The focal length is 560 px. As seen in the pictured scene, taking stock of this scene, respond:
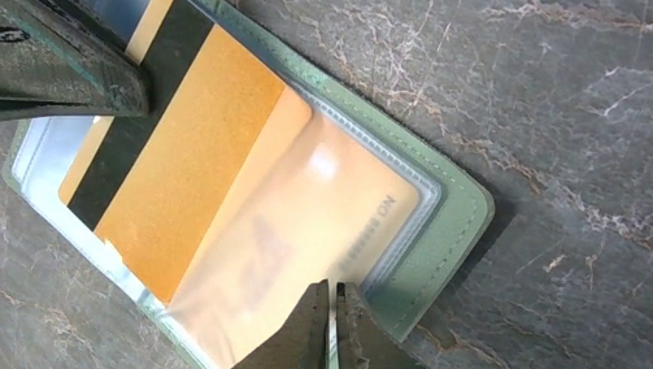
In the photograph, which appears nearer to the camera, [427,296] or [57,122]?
[427,296]

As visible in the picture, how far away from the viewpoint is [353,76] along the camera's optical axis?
15.4 cm

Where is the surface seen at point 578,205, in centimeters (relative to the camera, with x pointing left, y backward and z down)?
(-5.9, -13.0, 0.5)

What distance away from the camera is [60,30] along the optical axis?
155 millimetres

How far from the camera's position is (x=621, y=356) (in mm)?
127

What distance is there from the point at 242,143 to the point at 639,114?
0.100 metres

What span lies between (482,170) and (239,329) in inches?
3.39

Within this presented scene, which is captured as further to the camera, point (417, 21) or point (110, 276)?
point (110, 276)

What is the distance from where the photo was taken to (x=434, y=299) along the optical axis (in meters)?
0.143

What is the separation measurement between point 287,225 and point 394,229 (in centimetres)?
3.2

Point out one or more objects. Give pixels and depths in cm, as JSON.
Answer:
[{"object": "wallet", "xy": [452, 209], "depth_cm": 14.0}]

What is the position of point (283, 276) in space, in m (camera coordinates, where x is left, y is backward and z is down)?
(0.012, -0.161, 0.027)

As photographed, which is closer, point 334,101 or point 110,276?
point 334,101

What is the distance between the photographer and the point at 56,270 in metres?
0.219

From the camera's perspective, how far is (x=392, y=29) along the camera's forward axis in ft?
0.485

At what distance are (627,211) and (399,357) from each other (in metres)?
0.069

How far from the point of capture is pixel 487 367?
0.142m

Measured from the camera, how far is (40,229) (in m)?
0.221
